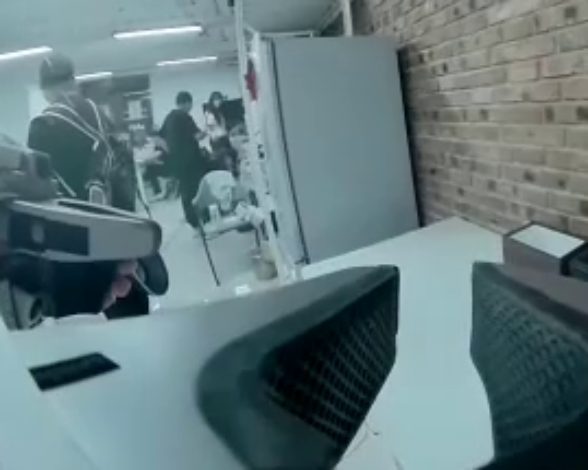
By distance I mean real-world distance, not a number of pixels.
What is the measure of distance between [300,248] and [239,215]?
1528mm

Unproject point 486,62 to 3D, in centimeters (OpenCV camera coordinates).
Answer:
(52.7, -47.3, 73.8)

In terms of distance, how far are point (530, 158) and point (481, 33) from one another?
0.40 m

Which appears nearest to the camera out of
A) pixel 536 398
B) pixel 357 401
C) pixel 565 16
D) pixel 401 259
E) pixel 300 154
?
pixel 536 398

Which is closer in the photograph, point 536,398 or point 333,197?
point 536,398

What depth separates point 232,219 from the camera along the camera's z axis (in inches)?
109.14

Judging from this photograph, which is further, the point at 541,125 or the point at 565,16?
the point at 541,125

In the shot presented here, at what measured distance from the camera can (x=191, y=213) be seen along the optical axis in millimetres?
2913

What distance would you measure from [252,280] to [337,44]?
1.94 meters

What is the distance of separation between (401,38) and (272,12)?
96.5cm

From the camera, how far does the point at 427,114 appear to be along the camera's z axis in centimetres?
117.0

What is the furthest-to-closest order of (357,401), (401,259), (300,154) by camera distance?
1. (300,154)
2. (401,259)
3. (357,401)

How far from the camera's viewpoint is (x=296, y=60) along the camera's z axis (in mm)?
1099

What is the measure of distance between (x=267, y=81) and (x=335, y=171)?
0.41 metres

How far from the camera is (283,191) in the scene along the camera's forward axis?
1.29m

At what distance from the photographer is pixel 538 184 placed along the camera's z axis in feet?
2.34

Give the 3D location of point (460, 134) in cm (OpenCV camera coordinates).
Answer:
(54.8, -31.9, 99.2)

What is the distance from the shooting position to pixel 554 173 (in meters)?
0.64

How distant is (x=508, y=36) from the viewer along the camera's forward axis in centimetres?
61.7

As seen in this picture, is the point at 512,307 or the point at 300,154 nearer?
the point at 512,307

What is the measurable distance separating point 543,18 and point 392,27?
876 mm

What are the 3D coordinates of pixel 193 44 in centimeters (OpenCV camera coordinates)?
(-135.9, -211.0, 374.9)

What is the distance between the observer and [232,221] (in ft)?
9.08
